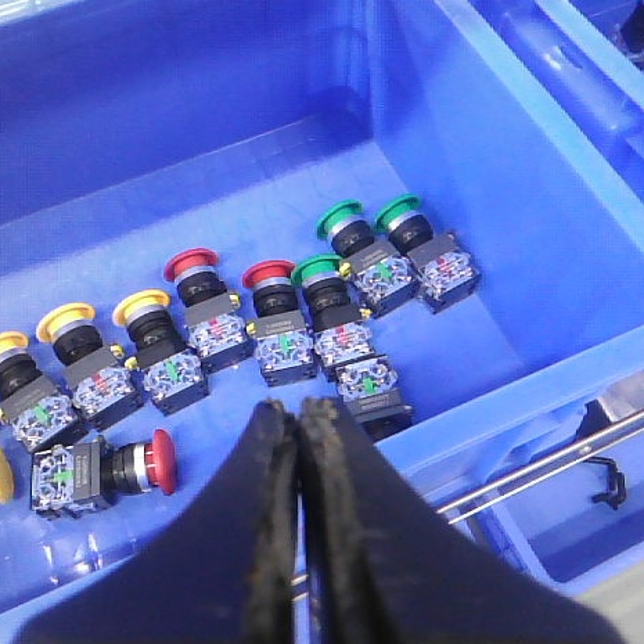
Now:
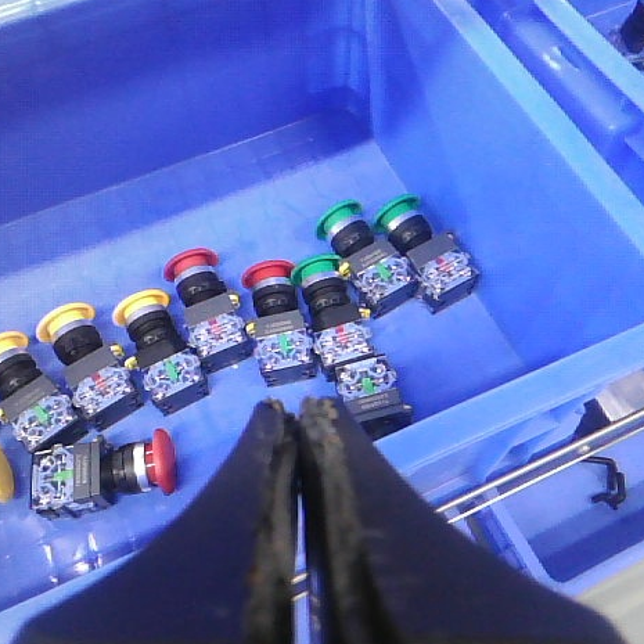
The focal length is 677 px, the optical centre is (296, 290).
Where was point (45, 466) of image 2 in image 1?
[45, 466]
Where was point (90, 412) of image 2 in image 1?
[90, 412]
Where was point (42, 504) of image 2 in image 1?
[42, 505]
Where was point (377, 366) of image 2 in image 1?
[378, 366]
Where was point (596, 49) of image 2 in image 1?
[597, 48]
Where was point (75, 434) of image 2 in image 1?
[75, 434]
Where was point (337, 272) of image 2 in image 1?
[337, 272]
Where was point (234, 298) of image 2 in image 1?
[235, 298]
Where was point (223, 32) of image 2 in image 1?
[223, 32]
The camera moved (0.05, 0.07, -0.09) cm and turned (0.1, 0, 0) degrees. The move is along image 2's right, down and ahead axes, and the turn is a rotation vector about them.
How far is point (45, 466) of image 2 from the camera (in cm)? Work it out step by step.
In image 1: (45, 466)
Lens distortion: small
Corrected for the turn = (45, 466) rotated by (-0.1, 0, 0) degrees = (45, 467)
Disparity in y = 467 - 466 = 1 px, too small to triangulate
Depth by eye ~ 38.9 cm
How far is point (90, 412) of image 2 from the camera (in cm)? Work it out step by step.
In image 1: (90, 412)
Lens distortion: small
Corrected for the turn = (90, 412) rotated by (-0.1, 0, 0) degrees = (90, 413)
Disparity in y = 413 - 412 = 1 px, too small to triangulate
Depth by eye ~ 40.7 cm
